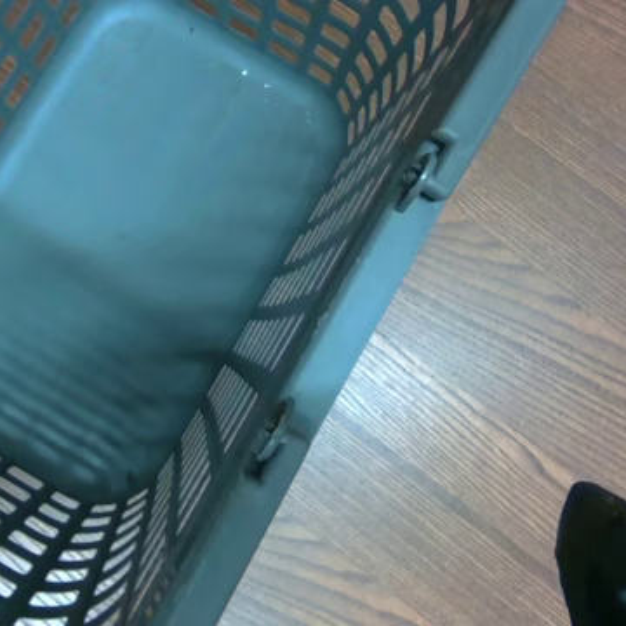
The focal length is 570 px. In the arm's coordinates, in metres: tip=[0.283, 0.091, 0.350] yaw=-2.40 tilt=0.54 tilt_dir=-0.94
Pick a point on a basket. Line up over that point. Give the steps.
Basket: at (54, 240)
Going straight down, the gripper lands at: (231, 438)
Offset right in the image ≈ -0.131 m
Offset up in the image ≈ 0.117 m
Image right, in the arm's axes = (cos(yaw), sin(yaw)) = (cos(-2.40), sin(-2.40)) = (-0.737, -0.675)
Image up, in the arm's axes = (-sin(yaw), cos(yaw)) = (0.675, -0.737)
Move = offset right × image right + offset up × image up = -0.131 × (-0.737, -0.675) + 0.117 × (0.675, -0.737) = (0.176, 0.002) m
Target = tip + move = (0.283, 0.091) + (0.176, 0.002) = (0.459, 0.093) m
Distance to move = √(0.176² + 0.002²) = 0.176 m
Lined up before the move (within 0.02 m)? 0.176 ≥ 0.02, so no
